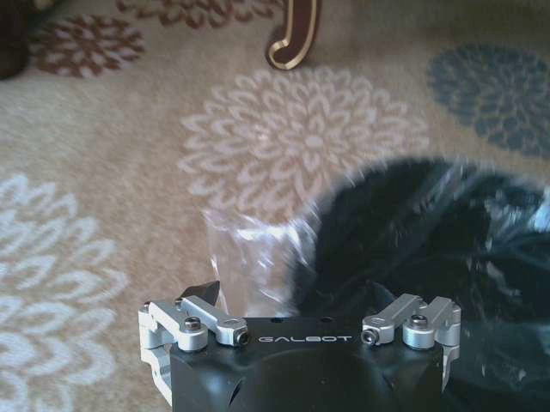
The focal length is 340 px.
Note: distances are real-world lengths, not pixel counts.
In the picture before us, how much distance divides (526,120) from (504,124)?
57 millimetres

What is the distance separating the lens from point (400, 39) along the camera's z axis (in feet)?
2.641

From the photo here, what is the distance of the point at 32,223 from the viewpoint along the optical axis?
1.515 ft

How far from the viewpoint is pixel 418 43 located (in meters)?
0.802

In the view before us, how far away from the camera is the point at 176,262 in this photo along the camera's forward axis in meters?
0.451

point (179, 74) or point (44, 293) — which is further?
point (179, 74)

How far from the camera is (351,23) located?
0.825 meters

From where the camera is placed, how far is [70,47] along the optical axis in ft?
2.225

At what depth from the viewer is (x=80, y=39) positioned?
69.7 centimetres

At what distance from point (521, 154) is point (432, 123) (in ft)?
0.554

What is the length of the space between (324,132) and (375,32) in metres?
0.388

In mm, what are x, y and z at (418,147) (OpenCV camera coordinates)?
(257, -116, 610)

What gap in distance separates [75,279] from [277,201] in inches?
11.43

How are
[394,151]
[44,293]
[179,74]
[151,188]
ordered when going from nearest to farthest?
1. [44,293]
2. [151,188]
3. [394,151]
4. [179,74]

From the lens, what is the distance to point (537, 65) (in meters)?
0.794

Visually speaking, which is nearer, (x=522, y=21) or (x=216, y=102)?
(x=216, y=102)

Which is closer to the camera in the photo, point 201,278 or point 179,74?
point 201,278

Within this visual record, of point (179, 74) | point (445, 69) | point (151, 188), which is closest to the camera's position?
point (151, 188)

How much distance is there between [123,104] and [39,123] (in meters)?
0.137

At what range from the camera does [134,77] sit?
0.646 metres

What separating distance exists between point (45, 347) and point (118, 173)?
0.835 ft

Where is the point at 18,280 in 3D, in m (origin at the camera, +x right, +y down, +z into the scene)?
(-0.322, 0.086, 0.419)

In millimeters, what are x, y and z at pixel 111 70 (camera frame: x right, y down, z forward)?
(-320, -272, 651)
